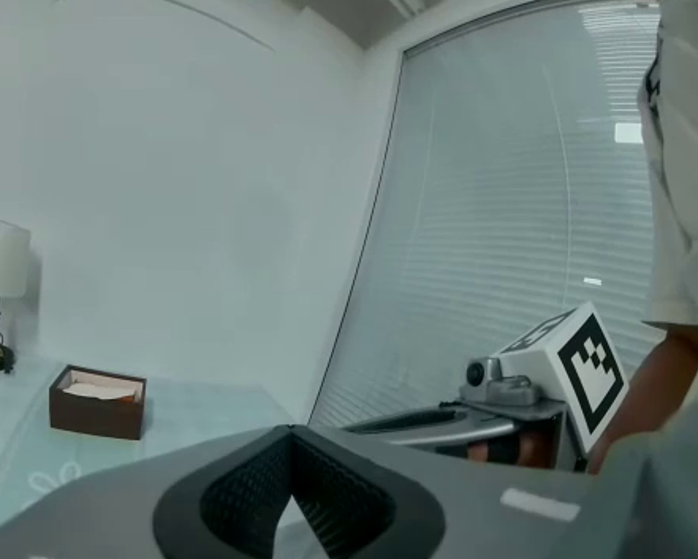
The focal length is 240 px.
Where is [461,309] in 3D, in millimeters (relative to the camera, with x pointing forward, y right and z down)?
(557, 267, 65)

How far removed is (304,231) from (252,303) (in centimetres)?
37.1

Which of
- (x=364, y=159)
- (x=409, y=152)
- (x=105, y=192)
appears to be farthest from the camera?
(x=364, y=159)

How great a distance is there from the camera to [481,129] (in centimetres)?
64.5

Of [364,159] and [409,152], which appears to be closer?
[409,152]

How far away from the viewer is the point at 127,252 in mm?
531

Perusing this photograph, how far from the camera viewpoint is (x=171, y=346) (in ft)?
2.074

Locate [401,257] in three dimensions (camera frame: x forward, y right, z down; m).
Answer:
(0.711, 0.152, -0.065)

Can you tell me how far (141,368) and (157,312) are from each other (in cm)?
20.1

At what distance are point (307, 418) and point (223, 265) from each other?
2.019 ft

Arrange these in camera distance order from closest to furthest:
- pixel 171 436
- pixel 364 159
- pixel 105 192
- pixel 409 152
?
pixel 171 436 < pixel 105 192 < pixel 409 152 < pixel 364 159

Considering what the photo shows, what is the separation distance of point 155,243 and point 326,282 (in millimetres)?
588

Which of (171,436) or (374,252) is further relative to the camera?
(374,252)

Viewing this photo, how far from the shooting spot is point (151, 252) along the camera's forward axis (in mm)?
584

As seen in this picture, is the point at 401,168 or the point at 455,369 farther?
the point at 401,168

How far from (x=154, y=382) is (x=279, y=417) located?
43.9 centimetres

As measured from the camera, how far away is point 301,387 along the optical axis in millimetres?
776

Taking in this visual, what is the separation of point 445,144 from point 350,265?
0.491 m

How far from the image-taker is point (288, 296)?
964 mm

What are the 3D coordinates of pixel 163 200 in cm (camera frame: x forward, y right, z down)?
(60.2, -56.2, -27.2)

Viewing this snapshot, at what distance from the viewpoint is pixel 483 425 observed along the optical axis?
11.7cm

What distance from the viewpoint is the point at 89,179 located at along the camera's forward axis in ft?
1.413

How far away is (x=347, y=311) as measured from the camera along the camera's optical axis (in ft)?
2.540
